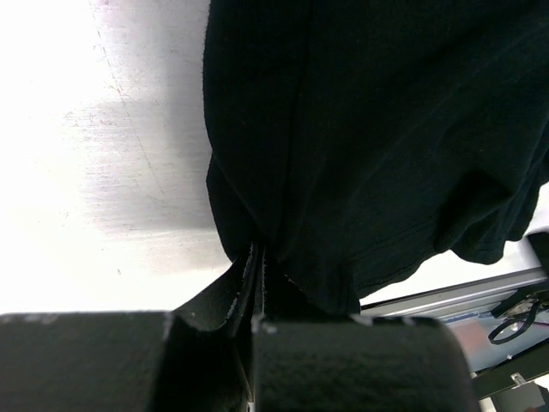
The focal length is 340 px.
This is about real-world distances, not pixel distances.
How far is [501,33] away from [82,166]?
0.453 ft

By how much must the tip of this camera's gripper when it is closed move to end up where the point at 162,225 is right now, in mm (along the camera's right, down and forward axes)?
(-41, -11, -10)

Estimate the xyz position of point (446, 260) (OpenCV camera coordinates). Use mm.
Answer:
(130, 38, 250)

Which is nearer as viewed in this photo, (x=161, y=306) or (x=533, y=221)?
(x=161, y=306)

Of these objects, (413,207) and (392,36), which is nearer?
(392,36)

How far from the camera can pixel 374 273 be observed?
218 mm

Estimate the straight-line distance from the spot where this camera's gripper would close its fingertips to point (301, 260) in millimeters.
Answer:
32

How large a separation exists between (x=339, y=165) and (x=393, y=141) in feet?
0.070

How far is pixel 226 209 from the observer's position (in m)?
0.134

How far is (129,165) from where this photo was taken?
11.3 centimetres

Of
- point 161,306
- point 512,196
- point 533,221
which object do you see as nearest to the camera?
point 512,196

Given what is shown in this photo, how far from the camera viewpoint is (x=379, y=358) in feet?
0.101

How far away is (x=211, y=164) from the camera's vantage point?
0.398ft

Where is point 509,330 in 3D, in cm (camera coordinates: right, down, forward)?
(33.6, 17.0, 47.2)

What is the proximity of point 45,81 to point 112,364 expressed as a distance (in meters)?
0.086

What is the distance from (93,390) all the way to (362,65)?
103 millimetres

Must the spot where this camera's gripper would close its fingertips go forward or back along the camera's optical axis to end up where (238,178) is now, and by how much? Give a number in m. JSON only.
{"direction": "back", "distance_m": 0.029}

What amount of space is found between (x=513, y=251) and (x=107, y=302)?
0.305 metres

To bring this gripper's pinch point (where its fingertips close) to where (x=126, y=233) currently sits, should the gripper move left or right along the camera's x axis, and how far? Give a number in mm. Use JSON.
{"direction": "left", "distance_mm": 55}

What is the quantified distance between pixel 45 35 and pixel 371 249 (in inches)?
6.64

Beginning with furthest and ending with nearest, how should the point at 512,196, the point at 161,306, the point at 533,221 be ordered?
the point at 533,221 → the point at 161,306 → the point at 512,196

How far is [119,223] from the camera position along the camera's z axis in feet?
0.433

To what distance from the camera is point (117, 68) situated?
0.089 metres

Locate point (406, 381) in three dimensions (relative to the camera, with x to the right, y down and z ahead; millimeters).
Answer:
(12, 15, 30)

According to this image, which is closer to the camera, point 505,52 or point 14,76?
point 14,76

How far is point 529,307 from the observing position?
1.350 feet

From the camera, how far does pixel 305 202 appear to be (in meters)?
0.139
